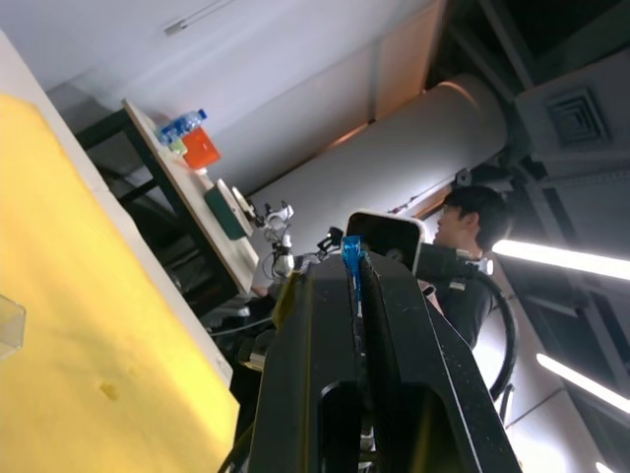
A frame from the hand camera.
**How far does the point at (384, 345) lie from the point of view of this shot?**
2.5 inches

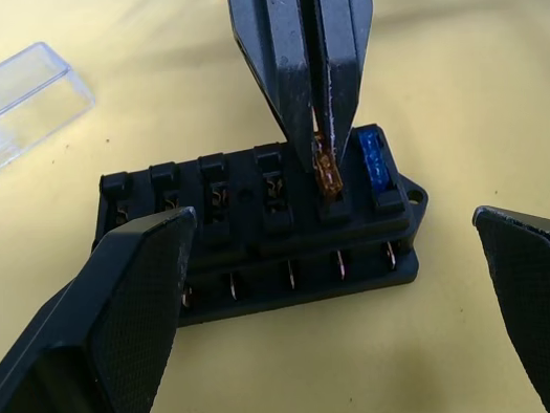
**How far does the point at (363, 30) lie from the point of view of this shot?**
4.0 inches

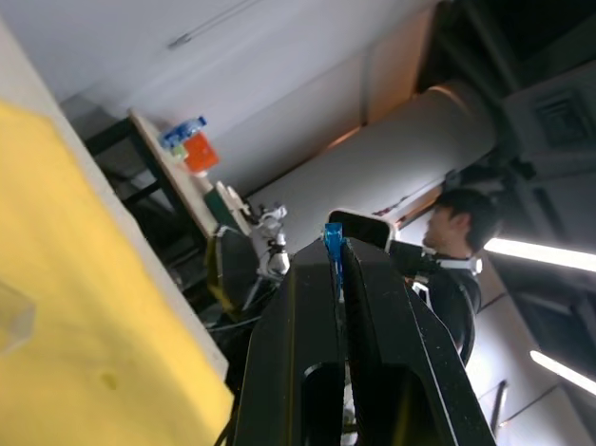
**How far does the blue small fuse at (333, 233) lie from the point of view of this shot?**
4.0 inches

